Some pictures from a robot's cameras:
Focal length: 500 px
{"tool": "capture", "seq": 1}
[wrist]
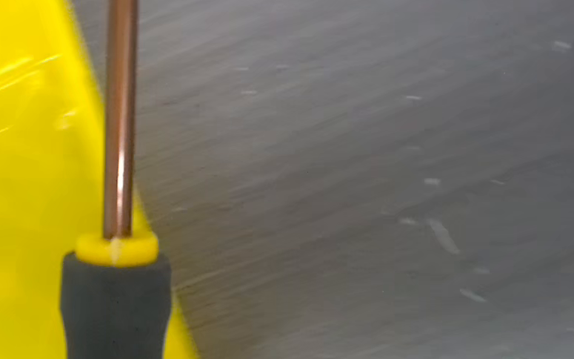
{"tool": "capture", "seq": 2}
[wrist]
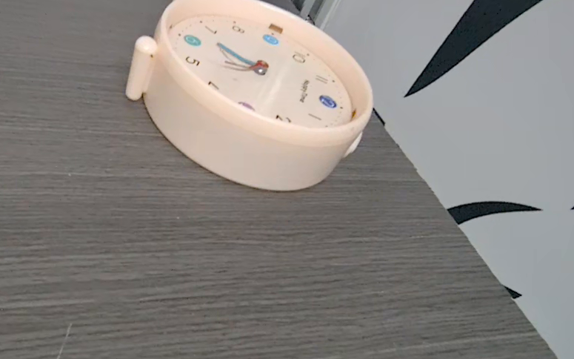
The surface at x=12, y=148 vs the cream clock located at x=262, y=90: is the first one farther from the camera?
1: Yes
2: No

2

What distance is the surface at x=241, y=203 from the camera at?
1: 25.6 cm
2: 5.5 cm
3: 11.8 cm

1

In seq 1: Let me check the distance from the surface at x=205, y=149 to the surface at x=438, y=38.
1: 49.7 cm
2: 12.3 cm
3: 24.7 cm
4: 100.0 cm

2

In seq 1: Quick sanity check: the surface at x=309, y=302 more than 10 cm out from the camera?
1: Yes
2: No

1

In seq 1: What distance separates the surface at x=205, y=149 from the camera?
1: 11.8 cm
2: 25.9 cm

2

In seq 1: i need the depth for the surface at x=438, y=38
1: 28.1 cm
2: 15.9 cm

1

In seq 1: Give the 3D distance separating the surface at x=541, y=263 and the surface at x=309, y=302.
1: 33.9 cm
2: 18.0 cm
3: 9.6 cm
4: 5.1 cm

3

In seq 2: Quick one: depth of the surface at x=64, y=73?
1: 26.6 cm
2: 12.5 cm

1

